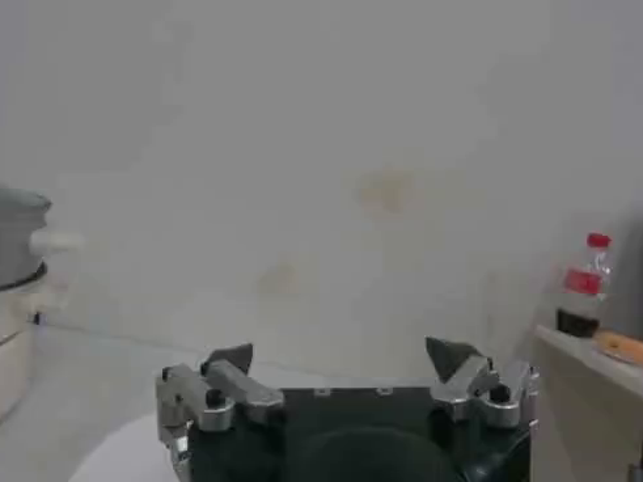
Estimate the camera's range to pixel x=218, y=329. Answer in a sentence. -> Measured from the camera, pixel x=218, y=329 is 707 millimetres away.
From where this photo was taken, how far away is pixel x=620, y=447? Answer in a sentence. -> The camera depth at pixel x=620, y=447 is 715 millimetres.
Estimate how far pixel x=271, y=278 lies from pixel x=620, y=447 in the physical scene. Answer in a sentence. -> Going straight from pixel x=620, y=447 to pixel x=271, y=278 covers 660 millimetres.
Distance from pixel x=218, y=329 to pixel x=104, y=222? Answer in a sentence. -> The distance separating pixel x=104, y=222 and pixel x=218, y=329 is roughly 252 millimetres.
Camera-to-pixel x=414, y=204 range? Answer in a sentence. -> In camera coordinates, pixel x=414, y=204 has a depth of 707 millimetres.
How far into the scene is pixel x=468, y=114, counting from the camera? Answer in a sentence. -> Along the camera's viewing axis, pixel x=468, y=114 is 695 millimetres out.
what depth is pixel x=271, y=278 at
Answer in a sentence. -> Pixel x=271, y=278 has a depth from the camera of 706 millimetres.
